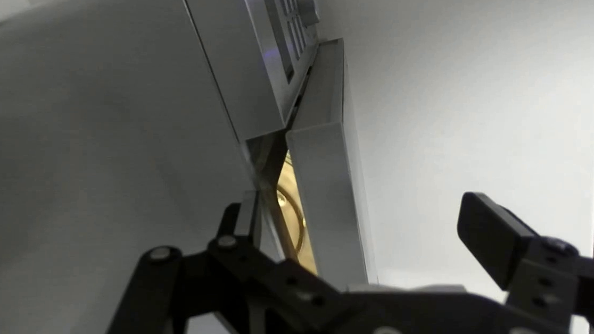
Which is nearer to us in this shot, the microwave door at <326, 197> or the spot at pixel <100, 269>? The microwave door at <326, 197> is nearer.
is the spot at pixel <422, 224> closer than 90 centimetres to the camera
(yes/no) yes
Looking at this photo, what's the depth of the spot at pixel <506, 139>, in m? 0.417 metres or so.
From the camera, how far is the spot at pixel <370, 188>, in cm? Close to 46.5 centimetres.
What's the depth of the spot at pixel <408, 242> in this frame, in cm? About 49.8 centimetres from the camera.
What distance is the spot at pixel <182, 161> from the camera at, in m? The spot at pixel <182, 161> sits about 0.175 metres away.
